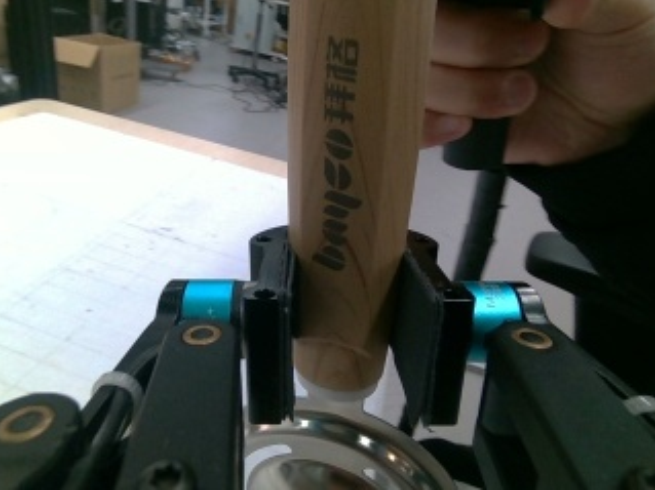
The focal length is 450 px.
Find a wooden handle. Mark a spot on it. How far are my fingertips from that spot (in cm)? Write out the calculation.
Where the fingertips would meet: at (333, 273), depth ≈ 11.4 cm
Wooden handle: at (360, 37), depth ≈ 7.5 cm
Ahead = object depth - fingertip depth = 7.5 - 11.4 = -3.9 cm
Right of the fingertips ≈ 0.1 cm
Down from the fingertips ≈ -4.2 cm
Total distance = √(ahead² + right² + down²) = √((-3.9)² + 0.1² + (-4.2)²) = 5.7 cm
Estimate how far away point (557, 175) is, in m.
0.221
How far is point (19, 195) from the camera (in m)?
0.402
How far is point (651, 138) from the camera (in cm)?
19.4
